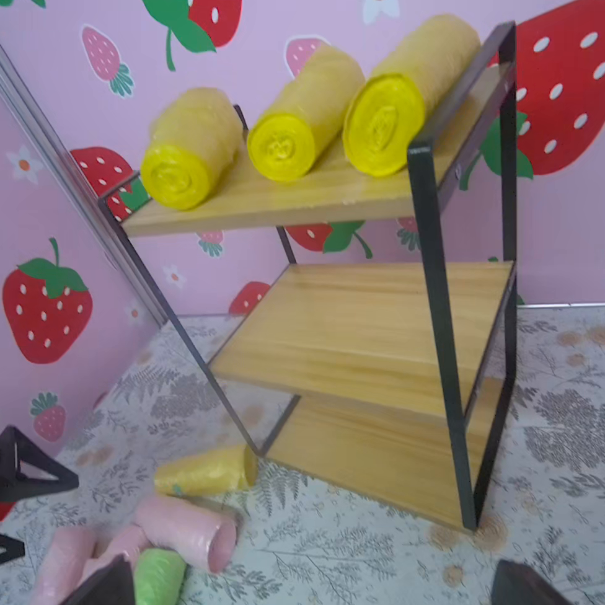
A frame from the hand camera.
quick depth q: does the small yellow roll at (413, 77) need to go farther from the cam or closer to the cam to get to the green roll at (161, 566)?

Farther

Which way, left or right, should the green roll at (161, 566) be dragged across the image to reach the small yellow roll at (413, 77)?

Right

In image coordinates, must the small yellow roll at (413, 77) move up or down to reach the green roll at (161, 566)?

Down

